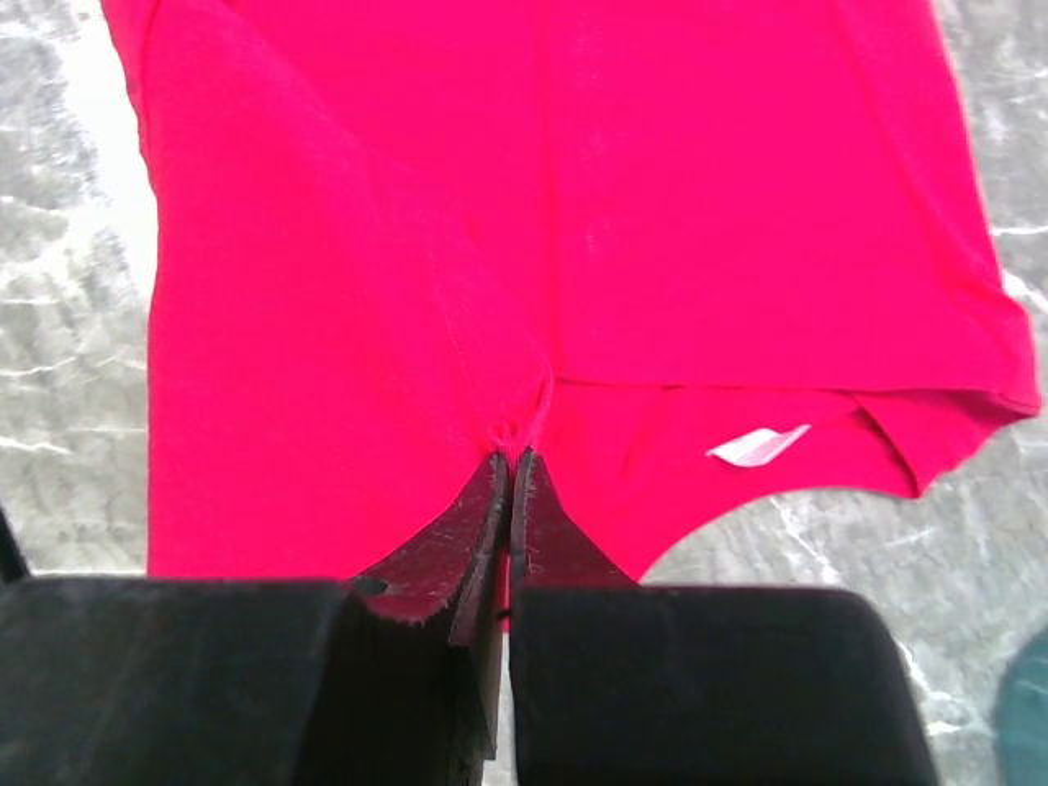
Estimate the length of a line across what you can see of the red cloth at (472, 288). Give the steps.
Physical span ≈ 34.7 cm
Edge pixels: (156, 288), (1001, 288)
Span in pixels = 1001 − 156 = 845 px
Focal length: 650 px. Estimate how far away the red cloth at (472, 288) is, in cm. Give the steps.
Depth = focal length × physical span / span in pixels = 650 × 34.7 / 845 = 26.7 cm
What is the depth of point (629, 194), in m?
0.26
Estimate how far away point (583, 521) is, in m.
0.26
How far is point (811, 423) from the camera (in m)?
0.28
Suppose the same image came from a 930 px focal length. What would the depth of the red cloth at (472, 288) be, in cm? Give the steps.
Depth = focal length × physical span / span in pixels = 930 × 34.7 / 845 = 38.2 cm
